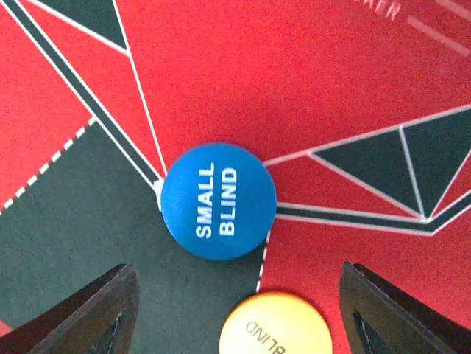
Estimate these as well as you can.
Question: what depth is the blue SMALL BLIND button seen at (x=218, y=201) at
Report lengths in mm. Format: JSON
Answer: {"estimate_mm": 119}

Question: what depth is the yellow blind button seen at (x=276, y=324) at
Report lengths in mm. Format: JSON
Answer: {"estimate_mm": 122}

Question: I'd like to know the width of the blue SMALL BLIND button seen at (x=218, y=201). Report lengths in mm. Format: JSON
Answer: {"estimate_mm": 48}

